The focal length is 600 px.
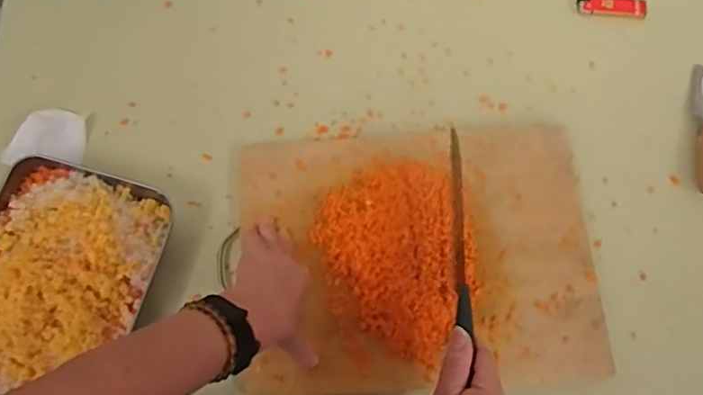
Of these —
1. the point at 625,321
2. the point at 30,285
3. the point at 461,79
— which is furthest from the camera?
the point at 461,79

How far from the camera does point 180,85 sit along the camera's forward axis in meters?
0.699

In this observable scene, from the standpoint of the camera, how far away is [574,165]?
2.301 ft

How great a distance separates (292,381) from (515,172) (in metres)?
0.327

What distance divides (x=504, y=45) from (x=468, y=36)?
4.5 cm

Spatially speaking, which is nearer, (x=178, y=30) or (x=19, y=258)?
(x=19, y=258)

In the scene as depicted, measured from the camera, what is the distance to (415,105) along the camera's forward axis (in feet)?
2.329

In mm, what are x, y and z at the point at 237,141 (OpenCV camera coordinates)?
(-134, -65, 688)

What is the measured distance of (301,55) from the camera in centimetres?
72.5

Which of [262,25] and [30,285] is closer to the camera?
[30,285]

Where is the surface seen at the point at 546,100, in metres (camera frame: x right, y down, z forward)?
(0.232, -0.116, 0.723)

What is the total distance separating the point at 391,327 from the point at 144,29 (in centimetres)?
45.6

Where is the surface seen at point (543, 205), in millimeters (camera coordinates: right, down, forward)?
(207, 8, 663)

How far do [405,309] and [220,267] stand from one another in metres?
0.203

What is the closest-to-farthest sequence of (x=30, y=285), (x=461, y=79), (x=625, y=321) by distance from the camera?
1. (x=30, y=285)
2. (x=625, y=321)
3. (x=461, y=79)

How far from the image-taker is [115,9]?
0.707 meters

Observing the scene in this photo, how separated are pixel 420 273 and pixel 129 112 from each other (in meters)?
0.385

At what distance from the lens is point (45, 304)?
58.1 cm

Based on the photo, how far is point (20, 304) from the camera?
22.82 inches

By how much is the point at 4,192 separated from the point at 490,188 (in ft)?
1.718

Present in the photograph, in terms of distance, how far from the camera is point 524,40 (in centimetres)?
73.9

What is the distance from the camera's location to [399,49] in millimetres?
730

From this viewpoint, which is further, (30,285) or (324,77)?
(324,77)
